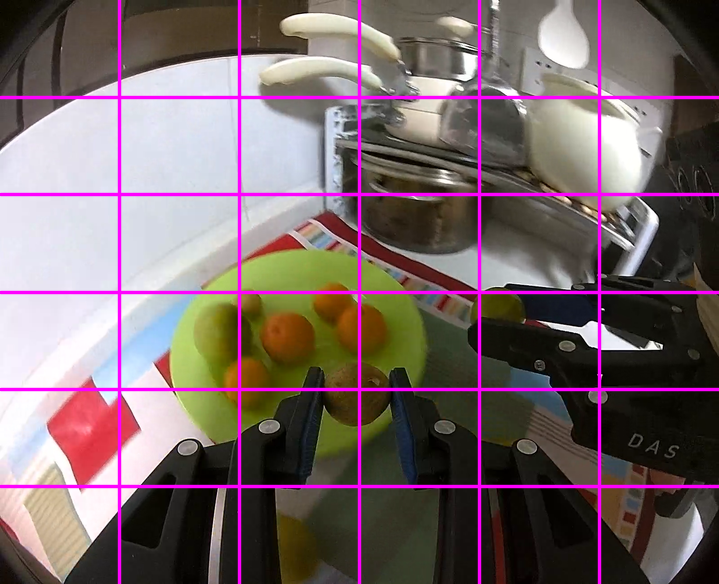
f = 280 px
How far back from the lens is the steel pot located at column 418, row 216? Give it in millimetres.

304

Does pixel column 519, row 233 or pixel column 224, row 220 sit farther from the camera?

pixel column 519, row 233

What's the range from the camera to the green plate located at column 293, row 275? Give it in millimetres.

284

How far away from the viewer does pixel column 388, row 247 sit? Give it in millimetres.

351

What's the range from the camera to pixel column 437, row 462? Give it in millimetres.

69

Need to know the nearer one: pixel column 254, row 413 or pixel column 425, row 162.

pixel column 254, row 413

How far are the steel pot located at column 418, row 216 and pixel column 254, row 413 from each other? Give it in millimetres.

264

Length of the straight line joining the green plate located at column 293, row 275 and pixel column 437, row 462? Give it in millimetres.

246

